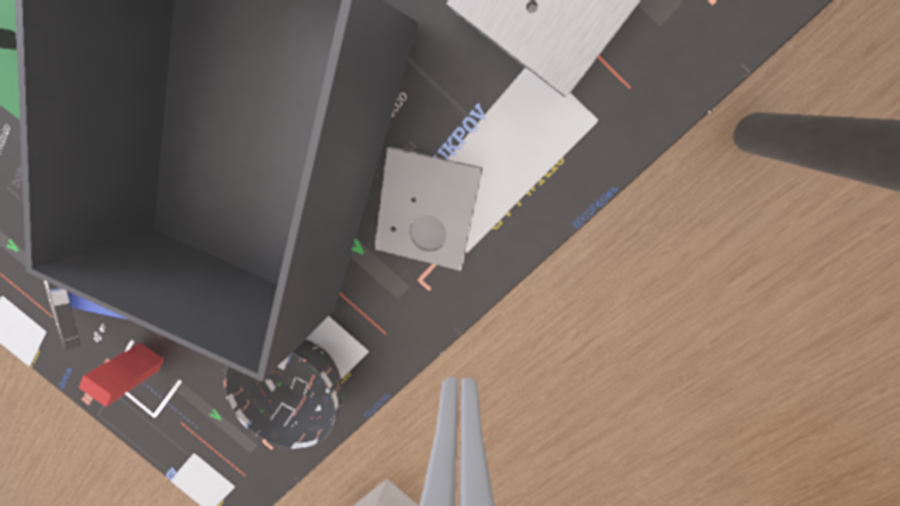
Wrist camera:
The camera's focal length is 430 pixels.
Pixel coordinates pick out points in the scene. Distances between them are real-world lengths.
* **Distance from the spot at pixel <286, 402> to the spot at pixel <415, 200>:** 11.1 inches
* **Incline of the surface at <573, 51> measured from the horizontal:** 0°
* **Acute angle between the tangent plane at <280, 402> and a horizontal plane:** 56°
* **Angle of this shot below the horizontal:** 67°
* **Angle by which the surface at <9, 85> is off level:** 0°
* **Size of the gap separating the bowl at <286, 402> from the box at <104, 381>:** 5.2 inches
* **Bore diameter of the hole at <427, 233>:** 1.4 inches
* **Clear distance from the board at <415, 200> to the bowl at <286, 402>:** 4.7 inches
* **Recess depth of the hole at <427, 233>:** 0.3 inches
